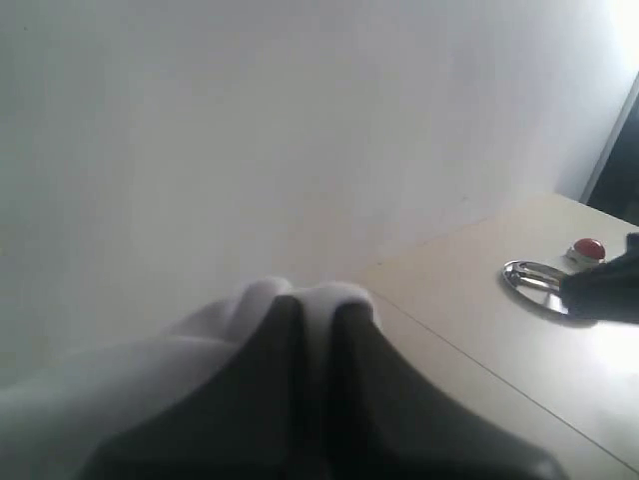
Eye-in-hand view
How far from the camera would you say the small red button at (587,248) is, in centimetres? 160.0
Not the pixel distance, the real one: how far is the small red button at (587,248) from the point at (381,62), in centimetres? 108.5
What's the camera depth reading for the point at (453,298), in centimetres? 123.2
At what distance from the camera does the point at (514,236) appear, in centimetres? 168.0
How far off is the point at (134,30) from whoever took this picture, in centimetres? 56.2
